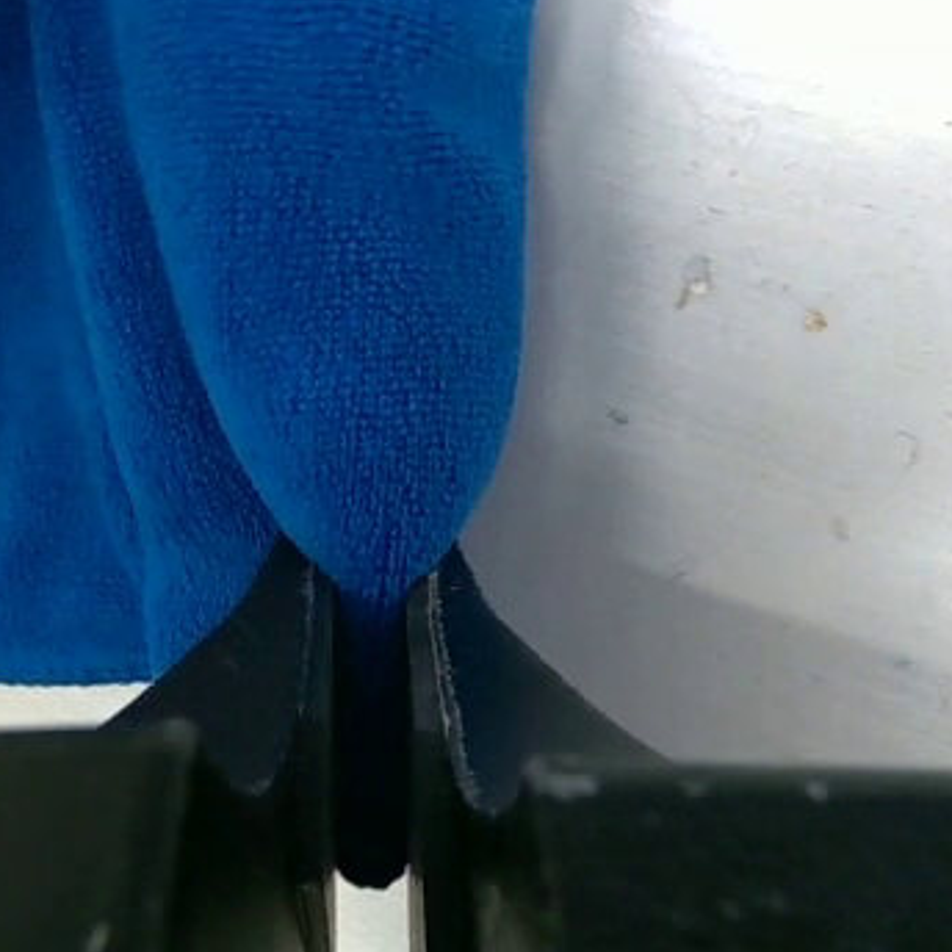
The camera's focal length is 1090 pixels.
**Question:** Along the direction of approach, how far does the blue towel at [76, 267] lie ahead of the tips?
**Answer:** 2.4 cm

**Question:** Where's the blue towel relative to the claw, left or right?
**Answer:** left

